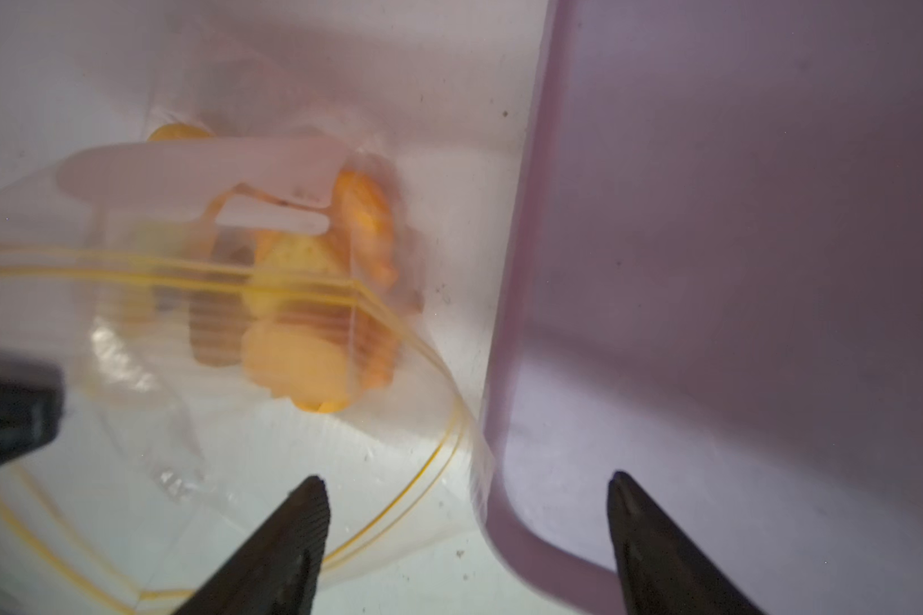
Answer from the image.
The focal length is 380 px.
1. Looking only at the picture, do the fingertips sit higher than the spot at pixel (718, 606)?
yes
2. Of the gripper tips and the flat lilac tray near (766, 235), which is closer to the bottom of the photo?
the gripper tips
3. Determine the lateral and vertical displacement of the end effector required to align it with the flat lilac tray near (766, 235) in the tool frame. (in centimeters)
right: 8.9 cm and up: 4.7 cm
